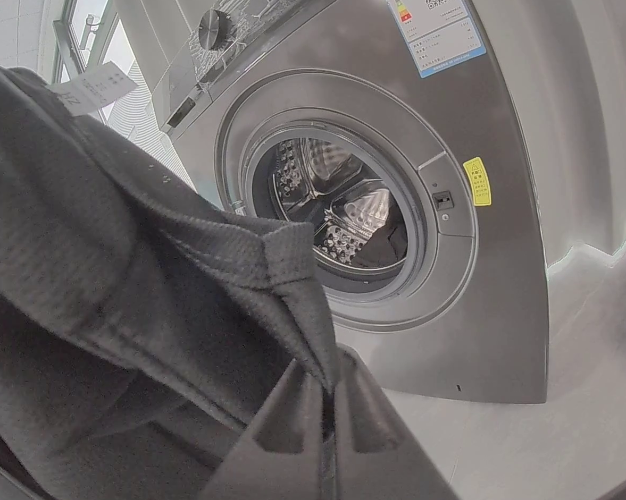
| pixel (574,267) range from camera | 57.9 cm |
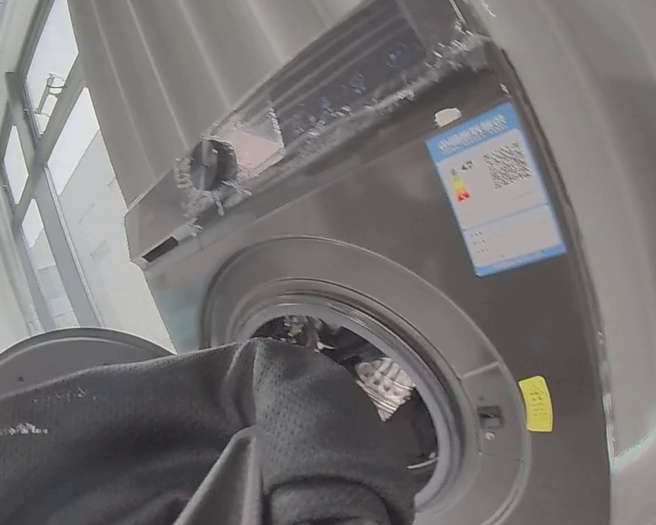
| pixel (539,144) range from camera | 22.2 cm |
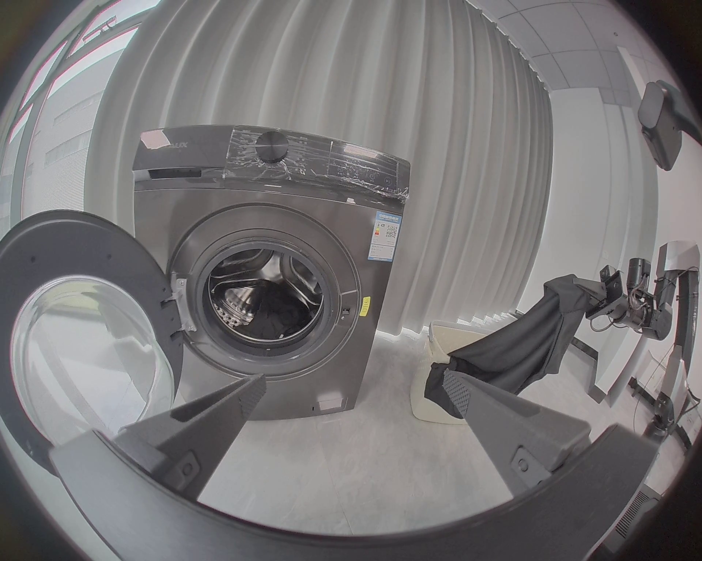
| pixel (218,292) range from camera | 62.4 cm |
